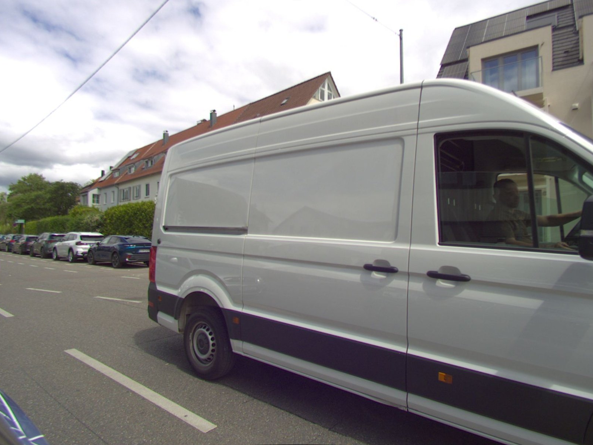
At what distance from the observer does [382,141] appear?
2621 mm

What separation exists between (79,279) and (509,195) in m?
13.6

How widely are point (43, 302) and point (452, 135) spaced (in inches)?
350

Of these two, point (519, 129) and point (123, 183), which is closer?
point (519, 129)

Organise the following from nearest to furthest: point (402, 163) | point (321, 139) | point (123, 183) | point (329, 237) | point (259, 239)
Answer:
1. point (402, 163)
2. point (329, 237)
3. point (321, 139)
4. point (259, 239)
5. point (123, 183)

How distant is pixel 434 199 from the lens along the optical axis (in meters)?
2.52

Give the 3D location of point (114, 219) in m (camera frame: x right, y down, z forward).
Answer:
(-12.33, -0.20, 25.15)

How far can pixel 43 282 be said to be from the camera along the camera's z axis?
11468 mm

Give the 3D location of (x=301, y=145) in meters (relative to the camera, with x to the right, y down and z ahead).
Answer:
(0.04, -0.63, 3.07)

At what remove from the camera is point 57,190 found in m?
47.0

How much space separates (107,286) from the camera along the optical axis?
35.1ft

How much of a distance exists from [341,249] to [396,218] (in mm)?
461

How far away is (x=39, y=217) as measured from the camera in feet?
152

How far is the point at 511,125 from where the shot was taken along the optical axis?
2113 mm

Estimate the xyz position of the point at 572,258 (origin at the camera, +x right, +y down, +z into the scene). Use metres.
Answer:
(1.38, 0.18, 1.84)

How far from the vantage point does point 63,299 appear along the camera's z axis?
8.36 meters

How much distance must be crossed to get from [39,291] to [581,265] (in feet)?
37.1

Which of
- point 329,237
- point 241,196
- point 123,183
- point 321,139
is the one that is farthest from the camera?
point 123,183

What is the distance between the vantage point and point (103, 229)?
1039 inches

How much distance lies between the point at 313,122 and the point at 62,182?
52296 millimetres

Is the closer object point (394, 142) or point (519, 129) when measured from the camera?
point (519, 129)

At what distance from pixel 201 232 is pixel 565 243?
3048 mm

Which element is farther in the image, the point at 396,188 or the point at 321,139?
the point at 321,139
